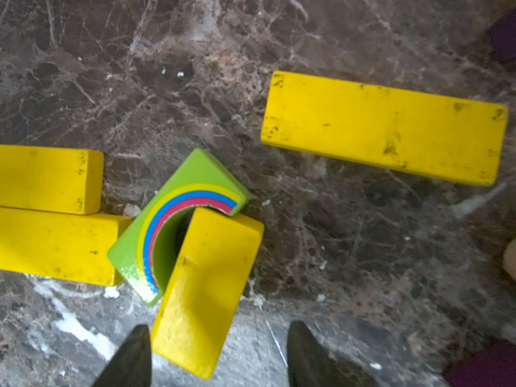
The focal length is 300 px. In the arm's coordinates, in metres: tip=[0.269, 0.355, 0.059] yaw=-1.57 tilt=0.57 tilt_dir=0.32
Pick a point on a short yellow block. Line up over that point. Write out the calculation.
Short yellow block: at (208, 287)
Going straight down, the gripper lands at: (230, 312)
Error right in the image ≈ -0.009 m
Error up in the image ≈ 0.008 m
Image right, in the arm's axes = (cos(yaw), sin(yaw)) = (cos(-1.57), sin(-1.57)) = (0.001, -1.000)
Image up, in the arm's axes = (-sin(yaw), cos(yaw)) = (1.000, 0.001)
Move = error right × image right + error up × image up = -0.009 × (0.001, -1.000) + 0.008 × (1.000, 0.001) = (0.008, 0.009) m
Target = tip + move = (0.269, 0.355) + (0.008, 0.009) = (0.277, 0.364) m
Length of the move = √(0.008² + 0.009²) = 0.012 m
Lined up to begin with (within 0.02 m)? 0.012 < 0.02, so yes
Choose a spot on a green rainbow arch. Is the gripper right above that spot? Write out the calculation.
Green rainbow arch: at (177, 191)
Going straight down, the gripper lands at: (230, 312)
Error right in the image ≈ -0.022 m
Error up in the image ≈ 0.044 m
Image right, in the arm's axes = (cos(yaw), sin(yaw)) = (cos(-1.57), sin(-1.57)) = (0.001, -1.000)
Image up, in the arm's axes = (-sin(yaw), cos(yaw)) = (1.000, 0.001)
Move = error right × image right + error up × image up = -0.022 × (0.001, -1.000) + 0.044 × (1.000, 0.001) = (0.044, 0.022) m
Target = tip + move = (0.269, 0.355) + (0.044, 0.022) = (0.313, 0.377) m
Length of the move = √(0.044² + 0.022²) = 0.049 m
Lined up (within 0.02 m)? 0.049 ≥ 0.02, so no
